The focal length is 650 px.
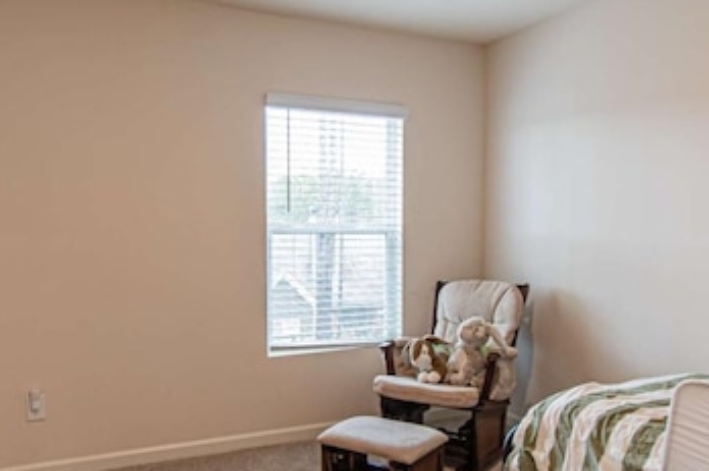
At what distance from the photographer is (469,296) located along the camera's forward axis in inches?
161

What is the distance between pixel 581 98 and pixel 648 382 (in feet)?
5.87

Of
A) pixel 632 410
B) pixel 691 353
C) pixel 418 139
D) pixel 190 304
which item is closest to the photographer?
pixel 632 410

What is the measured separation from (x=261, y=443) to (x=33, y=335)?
141 centimetres

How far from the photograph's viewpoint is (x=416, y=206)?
14.3 ft

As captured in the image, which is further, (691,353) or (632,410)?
(691,353)

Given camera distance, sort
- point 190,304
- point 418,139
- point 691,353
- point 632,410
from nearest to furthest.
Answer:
point 632,410 → point 691,353 → point 190,304 → point 418,139

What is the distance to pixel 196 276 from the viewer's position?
3.71m

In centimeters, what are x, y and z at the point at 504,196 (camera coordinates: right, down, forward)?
(100, -25, 441)

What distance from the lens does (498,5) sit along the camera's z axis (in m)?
3.79

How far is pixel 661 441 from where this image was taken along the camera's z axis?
75.3 inches

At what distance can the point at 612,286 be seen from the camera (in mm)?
3543

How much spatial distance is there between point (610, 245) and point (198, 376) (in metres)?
2.41

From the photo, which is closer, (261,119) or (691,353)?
(691,353)

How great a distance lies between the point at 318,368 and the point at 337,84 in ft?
5.73

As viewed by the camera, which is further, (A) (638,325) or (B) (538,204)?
(B) (538,204)

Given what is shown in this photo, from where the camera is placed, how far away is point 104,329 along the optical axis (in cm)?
347

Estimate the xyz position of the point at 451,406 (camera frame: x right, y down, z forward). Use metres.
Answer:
(0.51, 0.90, 3.37)

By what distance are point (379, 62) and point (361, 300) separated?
152cm

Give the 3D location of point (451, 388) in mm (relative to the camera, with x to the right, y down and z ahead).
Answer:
(512, 811, 3410)

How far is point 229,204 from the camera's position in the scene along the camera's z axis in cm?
379

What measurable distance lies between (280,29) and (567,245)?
211cm

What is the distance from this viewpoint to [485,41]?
4.50m
